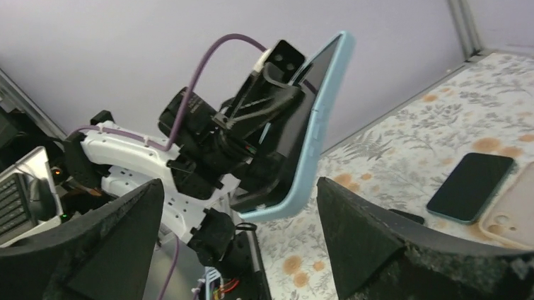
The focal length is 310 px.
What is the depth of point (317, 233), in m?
0.60
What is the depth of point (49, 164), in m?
0.73
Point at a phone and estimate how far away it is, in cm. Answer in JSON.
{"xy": [460, 200], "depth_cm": 46.9}
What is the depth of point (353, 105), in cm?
85.3
